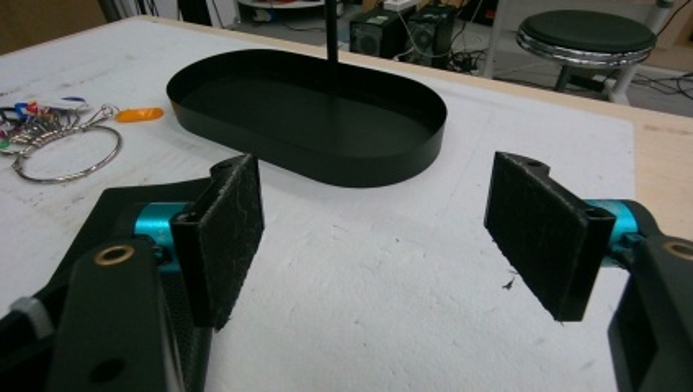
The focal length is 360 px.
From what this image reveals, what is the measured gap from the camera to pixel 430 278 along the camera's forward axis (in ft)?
0.716

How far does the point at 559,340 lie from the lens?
0.613ft

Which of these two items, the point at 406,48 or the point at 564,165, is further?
the point at 406,48

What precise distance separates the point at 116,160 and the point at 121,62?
0.849ft

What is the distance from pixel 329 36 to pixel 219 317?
34.2cm

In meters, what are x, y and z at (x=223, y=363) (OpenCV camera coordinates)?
(-0.064, 0.087, 0.183)

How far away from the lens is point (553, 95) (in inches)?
15.64

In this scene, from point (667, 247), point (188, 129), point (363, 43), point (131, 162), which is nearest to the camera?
point (667, 247)

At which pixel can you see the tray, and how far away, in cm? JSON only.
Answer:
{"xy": [312, 115], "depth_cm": 37.1}

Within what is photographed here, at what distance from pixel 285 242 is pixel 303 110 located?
0.184 metres

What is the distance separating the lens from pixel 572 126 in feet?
1.130

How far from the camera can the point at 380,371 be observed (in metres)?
0.178

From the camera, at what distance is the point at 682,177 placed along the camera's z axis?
29.2cm

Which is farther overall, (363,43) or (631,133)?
(363,43)

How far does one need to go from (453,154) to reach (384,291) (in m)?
0.157

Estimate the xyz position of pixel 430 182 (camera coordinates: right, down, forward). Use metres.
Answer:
(0.068, -0.011, 0.286)

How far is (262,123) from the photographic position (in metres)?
0.362

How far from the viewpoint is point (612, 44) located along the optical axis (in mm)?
825
